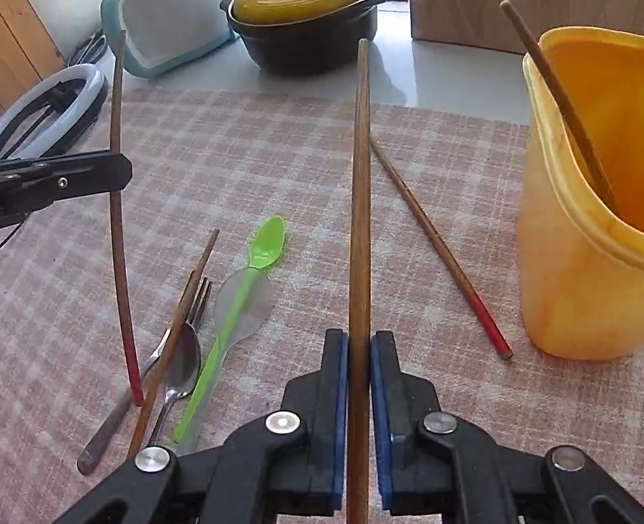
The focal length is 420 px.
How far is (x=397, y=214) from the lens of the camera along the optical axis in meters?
0.301

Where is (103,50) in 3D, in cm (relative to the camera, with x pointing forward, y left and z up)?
(60.4, 40.0, 36.7)

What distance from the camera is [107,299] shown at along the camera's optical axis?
31.9 cm

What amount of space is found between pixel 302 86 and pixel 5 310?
1.303ft

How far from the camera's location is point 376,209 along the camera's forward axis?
307 millimetres

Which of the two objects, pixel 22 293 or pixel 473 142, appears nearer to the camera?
pixel 473 142

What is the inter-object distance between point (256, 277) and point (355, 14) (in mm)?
264

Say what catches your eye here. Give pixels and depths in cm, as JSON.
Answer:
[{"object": "metal spoon", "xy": [181, 364], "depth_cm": 26.6}, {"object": "yellow container", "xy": [620, 303], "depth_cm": 13.8}, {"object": "green spoon", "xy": [239, 296], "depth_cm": 29.3}]

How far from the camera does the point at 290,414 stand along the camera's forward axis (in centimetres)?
8.5

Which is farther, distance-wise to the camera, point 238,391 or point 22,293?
point 22,293

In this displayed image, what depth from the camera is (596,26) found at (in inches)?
12.07

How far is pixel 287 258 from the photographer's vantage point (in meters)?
0.302

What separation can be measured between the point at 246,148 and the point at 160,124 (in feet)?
0.436

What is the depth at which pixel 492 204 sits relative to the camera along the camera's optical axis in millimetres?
288

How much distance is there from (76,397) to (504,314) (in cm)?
32.0

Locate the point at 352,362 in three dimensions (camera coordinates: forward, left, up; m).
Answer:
(0.118, -0.009, -0.029)

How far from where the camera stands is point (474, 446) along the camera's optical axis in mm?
73

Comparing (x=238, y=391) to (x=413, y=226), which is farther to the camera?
(x=413, y=226)
